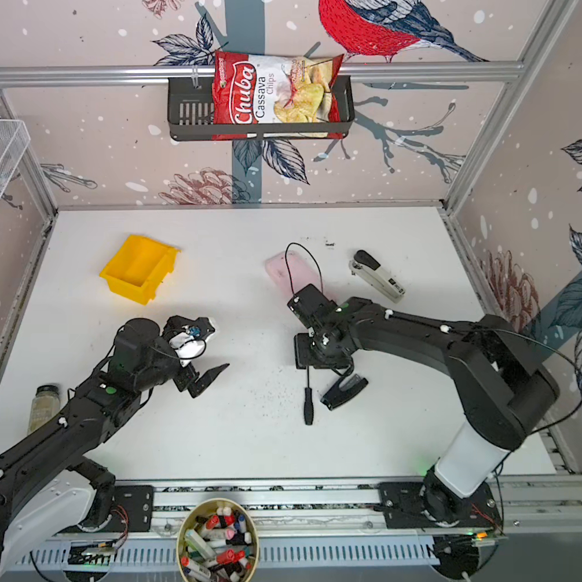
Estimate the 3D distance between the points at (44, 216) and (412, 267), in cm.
105.2
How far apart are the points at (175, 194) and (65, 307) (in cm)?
44.4
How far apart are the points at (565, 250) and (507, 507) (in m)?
0.494
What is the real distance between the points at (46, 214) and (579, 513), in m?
1.393
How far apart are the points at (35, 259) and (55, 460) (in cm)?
78.9
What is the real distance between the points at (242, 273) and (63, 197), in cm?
58.8
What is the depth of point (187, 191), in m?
1.244
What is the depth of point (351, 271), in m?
1.085
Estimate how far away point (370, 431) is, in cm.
84.6
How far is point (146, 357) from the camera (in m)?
0.653
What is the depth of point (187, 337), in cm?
69.8
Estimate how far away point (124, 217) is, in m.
1.227
